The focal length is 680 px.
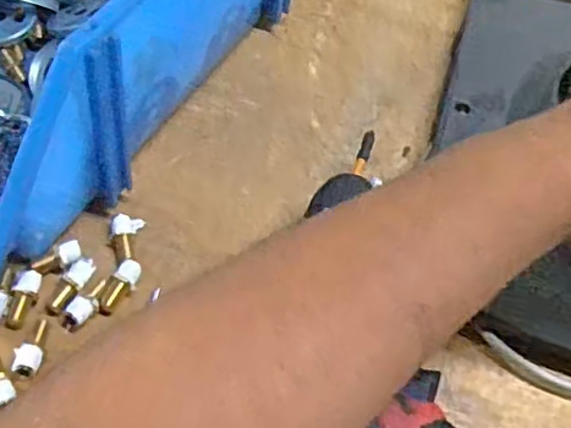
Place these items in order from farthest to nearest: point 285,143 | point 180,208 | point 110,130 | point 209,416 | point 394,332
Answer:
point 285,143 > point 180,208 > point 110,130 > point 394,332 > point 209,416

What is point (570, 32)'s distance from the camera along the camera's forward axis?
1.615 feet

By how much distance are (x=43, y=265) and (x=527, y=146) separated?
0.237 metres

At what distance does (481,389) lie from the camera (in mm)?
359

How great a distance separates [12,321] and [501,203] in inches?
9.19

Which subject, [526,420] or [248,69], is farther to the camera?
[248,69]

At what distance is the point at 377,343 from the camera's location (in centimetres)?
24.6

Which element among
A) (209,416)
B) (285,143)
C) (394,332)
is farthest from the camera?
(285,143)

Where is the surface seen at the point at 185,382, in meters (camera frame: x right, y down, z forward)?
(-0.032, 0.052, 0.220)

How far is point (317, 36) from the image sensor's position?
0.504m

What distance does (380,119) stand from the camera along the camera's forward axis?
46.1cm

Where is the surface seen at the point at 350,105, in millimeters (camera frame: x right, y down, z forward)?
(43, -73, 464)

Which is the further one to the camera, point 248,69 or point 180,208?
point 248,69

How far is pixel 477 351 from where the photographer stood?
36.9cm

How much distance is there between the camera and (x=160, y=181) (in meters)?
0.402

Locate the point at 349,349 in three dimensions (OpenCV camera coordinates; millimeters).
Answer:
(20, 44, 240)

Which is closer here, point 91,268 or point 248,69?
point 91,268

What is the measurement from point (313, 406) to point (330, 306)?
0.107ft

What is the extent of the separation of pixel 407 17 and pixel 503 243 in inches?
12.34

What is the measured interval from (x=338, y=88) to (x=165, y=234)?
16.8 cm

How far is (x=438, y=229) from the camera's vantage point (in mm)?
257

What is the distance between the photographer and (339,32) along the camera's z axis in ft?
1.672

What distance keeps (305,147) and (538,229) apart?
19.5 cm
